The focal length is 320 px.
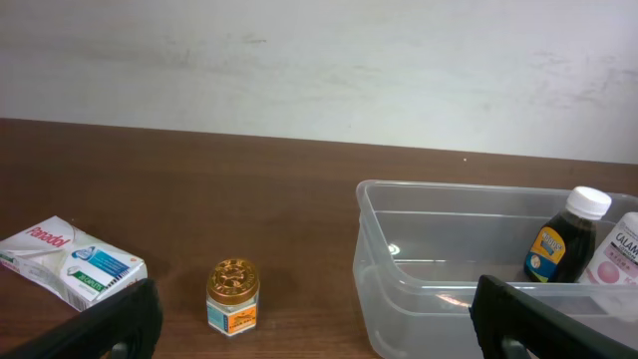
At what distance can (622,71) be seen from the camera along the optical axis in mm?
627

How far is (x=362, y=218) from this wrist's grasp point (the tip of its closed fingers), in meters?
0.184

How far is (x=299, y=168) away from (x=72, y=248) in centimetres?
32.0

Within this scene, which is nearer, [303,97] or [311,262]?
[311,262]

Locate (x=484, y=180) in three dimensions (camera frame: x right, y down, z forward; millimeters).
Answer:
(290, 1, 568)

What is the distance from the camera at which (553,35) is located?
583mm

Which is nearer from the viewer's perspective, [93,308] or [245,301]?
[93,308]

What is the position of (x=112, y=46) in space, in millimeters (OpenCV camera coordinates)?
(-340, -218, 522)

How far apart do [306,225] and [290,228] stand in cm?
2.0

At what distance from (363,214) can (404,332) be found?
9.4cm

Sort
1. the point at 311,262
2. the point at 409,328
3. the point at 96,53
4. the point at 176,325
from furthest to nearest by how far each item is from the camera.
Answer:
the point at 96,53, the point at 311,262, the point at 176,325, the point at 409,328

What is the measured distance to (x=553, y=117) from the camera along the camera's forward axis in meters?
0.660

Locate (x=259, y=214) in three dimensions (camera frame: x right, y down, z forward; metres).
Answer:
(-0.077, 0.044, 0.408)

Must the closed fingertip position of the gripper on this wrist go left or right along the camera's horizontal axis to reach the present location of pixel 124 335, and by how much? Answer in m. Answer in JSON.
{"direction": "left", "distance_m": 0.047}

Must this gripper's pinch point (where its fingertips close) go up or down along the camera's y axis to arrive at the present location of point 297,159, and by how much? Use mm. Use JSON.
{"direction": "up", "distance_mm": 70}

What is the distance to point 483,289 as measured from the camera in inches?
3.54

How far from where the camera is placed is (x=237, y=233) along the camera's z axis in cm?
37.1

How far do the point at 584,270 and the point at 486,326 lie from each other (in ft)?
1.184

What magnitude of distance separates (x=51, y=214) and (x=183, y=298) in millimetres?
208

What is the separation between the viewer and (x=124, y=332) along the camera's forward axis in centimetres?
7.8

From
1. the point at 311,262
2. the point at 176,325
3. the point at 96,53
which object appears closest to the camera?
the point at 176,325

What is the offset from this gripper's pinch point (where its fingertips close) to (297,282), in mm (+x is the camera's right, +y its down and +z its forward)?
(-22, 67, 224)

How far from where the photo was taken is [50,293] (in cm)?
27.1

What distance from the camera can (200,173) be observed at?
47.9cm

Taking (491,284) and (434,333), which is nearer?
(491,284)

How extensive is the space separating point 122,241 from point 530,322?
0.371 metres

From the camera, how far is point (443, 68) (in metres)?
0.591
